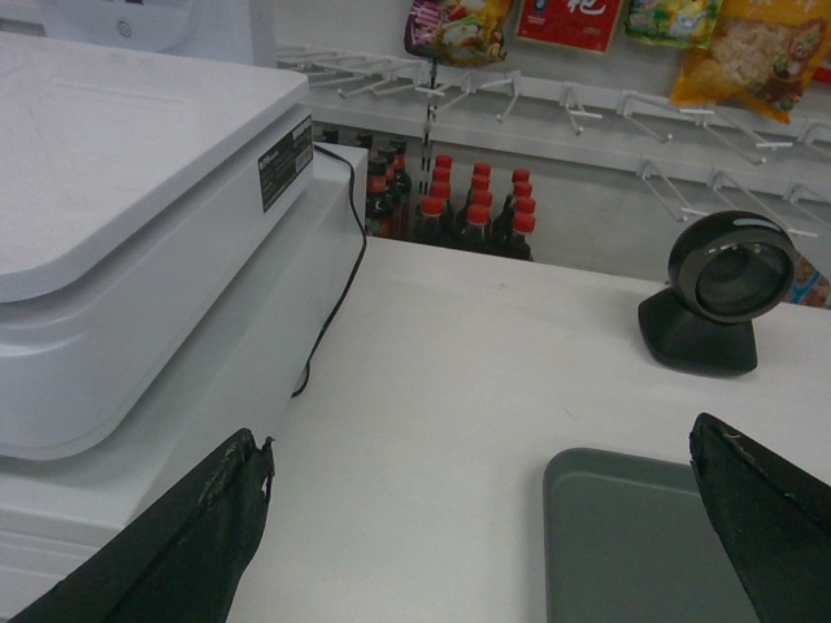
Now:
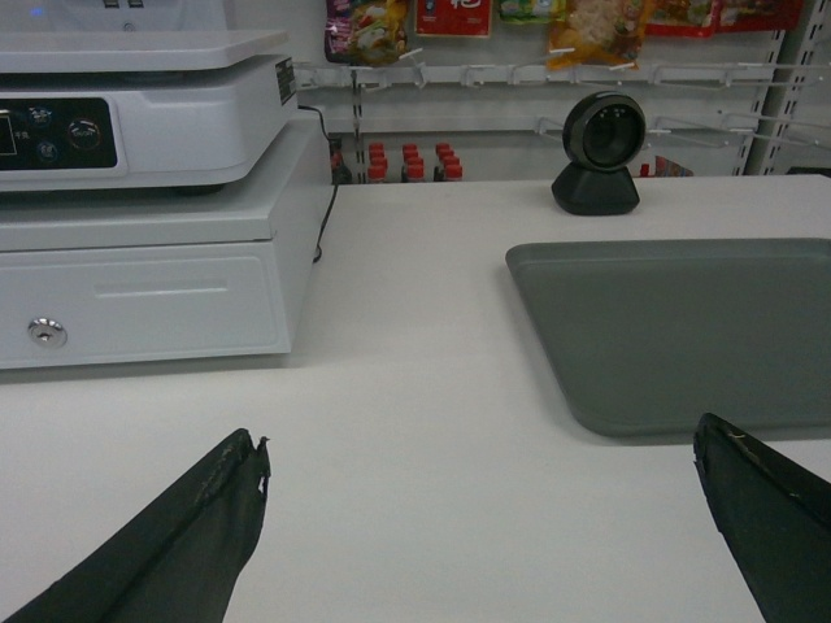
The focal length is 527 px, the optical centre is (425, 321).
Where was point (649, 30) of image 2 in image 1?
[818, 75]
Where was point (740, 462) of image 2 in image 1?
on the gripper
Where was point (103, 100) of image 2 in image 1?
out of view
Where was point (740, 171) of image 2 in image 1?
out of view
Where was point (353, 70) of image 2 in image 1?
[434, 68]
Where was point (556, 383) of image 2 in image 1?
out of view
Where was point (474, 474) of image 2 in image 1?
out of view
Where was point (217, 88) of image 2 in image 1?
[37, 323]
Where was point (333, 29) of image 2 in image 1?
[418, 15]
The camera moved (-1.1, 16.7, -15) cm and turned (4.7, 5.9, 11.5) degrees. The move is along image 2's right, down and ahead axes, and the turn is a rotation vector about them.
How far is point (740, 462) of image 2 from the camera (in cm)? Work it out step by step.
Same point in image 1: it moves with the camera, so can't triangulate
Estimated depth ≈ 8.7 cm
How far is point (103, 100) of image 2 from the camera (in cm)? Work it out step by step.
Same point in image 1: out of view, so can't triangulate
Estimated depth ≈ 27.7 cm
